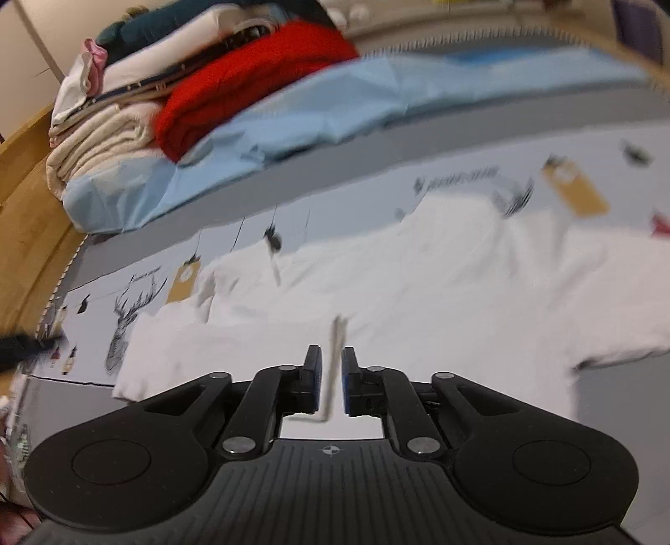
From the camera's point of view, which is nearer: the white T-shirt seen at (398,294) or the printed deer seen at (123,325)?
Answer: It looks like the white T-shirt is nearer.
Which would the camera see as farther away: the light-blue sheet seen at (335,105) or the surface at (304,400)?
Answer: Probably the light-blue sheet seen at (335,105).
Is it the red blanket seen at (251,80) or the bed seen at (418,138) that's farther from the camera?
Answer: Farther: the red blanket
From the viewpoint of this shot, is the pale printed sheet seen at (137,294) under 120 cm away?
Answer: Yes.
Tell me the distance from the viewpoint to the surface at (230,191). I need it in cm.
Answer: 65.8 cm or so.
